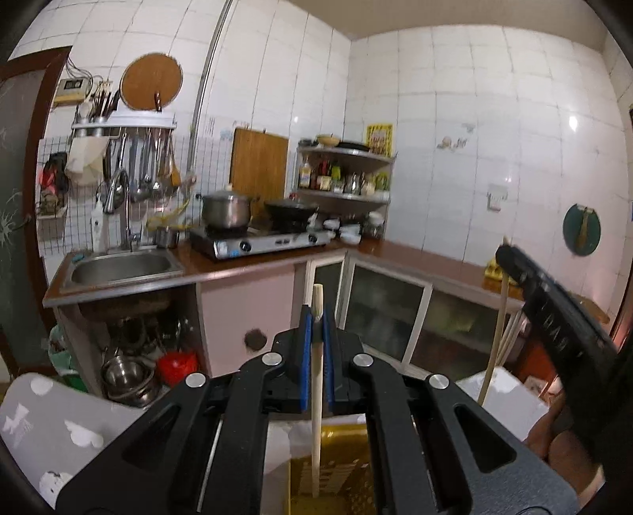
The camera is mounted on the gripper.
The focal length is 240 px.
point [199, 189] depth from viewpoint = 127 centimetres.
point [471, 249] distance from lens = 145 centimetres.
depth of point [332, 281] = 145 centimetres.
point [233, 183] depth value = 140 centimetres.
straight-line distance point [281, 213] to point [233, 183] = 39 centimetres.
